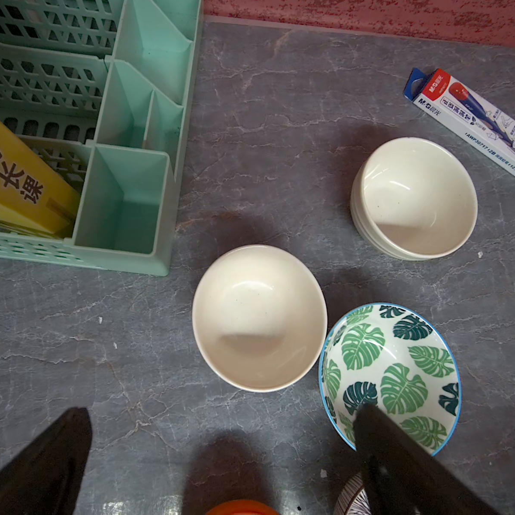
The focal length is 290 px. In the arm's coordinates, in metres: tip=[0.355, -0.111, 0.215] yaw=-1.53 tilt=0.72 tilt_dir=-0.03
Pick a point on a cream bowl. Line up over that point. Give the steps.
Cream bowl: at (259, 308)
Spot straight below the gripper: (211, 369)
Gap right in the picture: about 0.051 m
Gap up in the picture: about 0.050 m
Picture right, in the arm's axes = (cos(yaw), sin(yaw)) = (cos(-1.53), sin(-1.53)) = (0.041, -0.999)
Picture up, in the arm's axes = (-sin(yaw), cos(yaw)) = (0.999, 0.041)
Move = gap right * picture right + gap up * picture up = 0.051 * (0.041, -0.999) + 0.050 * (0.999, 0.041) = (0.052, -0.049) m
Goal = tip + move = (0.355, -0.111) + (0.052, -0.049) = (0.407, -0.160) m
Distance to move = sqrt(0.052^2 + (-0.049)^2) = 0.071 m
Already lined up (within 0.02 m)? 0.071 >= 0.02, so no
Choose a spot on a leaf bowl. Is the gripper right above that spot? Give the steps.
Leaf bowl: at (385, 362)
Spot straight below the gripper: (211, 369)
Gap right in the picture: about 0.178 m
Gap up in the picture: about 0.000 m
Picture right, in the arm's axes = (cos(yaw), sin(yaw)) = (cos(-1.53), sin(-1.53)) = (0.041, -0.999)
Picture up, in the arm's axes = (-sin(yaw), cos(yaw)) = (0.999, 0.041)
Move = gap right * picture right + gap up * picture up = 0.178 * (0.041, -0.999) + 0.000 * (0.999, 0.041) = (0.007, -0.178) m
Goal = tip + move = (0.355, -0.111) + (0.007, -0.178) = (0.362, -0.289) m
Distance to move = sqrt(0.007^2 + (-0.178)^2) = 0.178 m
Lined up (within 0.02 m)? 0.178 >= 0.02, so no
